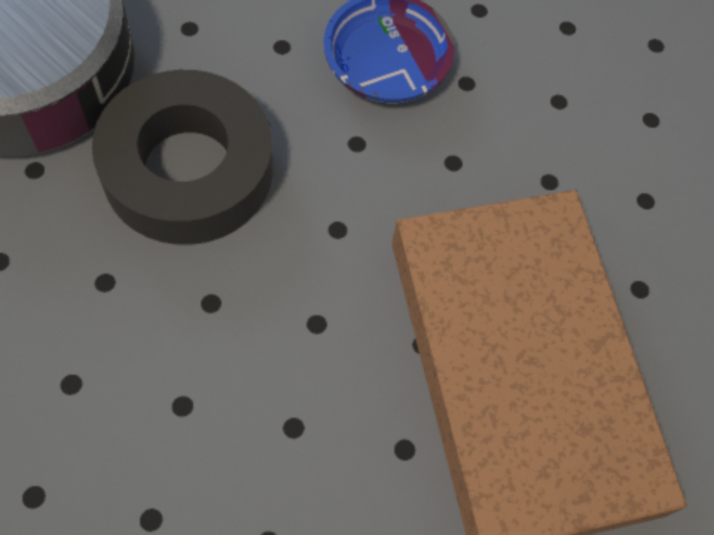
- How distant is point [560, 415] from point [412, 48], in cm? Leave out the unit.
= 16.3
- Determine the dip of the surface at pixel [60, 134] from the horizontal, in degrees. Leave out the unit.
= 90
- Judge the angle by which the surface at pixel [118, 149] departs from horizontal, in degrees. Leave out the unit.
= 0
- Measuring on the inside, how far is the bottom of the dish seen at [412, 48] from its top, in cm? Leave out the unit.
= 0.9
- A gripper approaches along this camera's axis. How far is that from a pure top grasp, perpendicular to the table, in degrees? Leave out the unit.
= 24
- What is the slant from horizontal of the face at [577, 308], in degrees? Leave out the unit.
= 0
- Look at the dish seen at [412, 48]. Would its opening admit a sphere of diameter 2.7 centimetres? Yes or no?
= yes
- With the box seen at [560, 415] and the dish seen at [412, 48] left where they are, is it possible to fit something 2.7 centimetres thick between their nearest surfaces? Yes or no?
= yes
